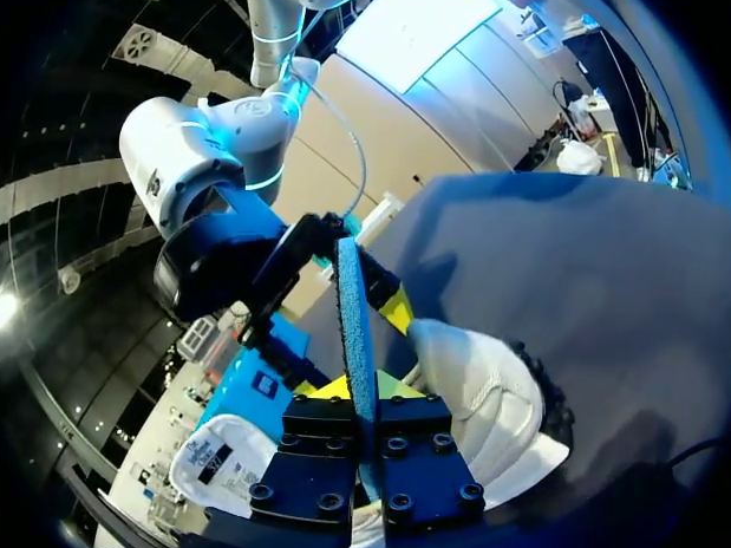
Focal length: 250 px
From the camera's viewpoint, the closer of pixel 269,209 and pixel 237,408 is pixel 269,209.
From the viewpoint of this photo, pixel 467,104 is 5.1 ft away.
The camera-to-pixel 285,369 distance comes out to 0.6 ft.
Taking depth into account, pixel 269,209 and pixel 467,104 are 6.9 ft apart.
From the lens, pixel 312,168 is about 6.4 ft away.
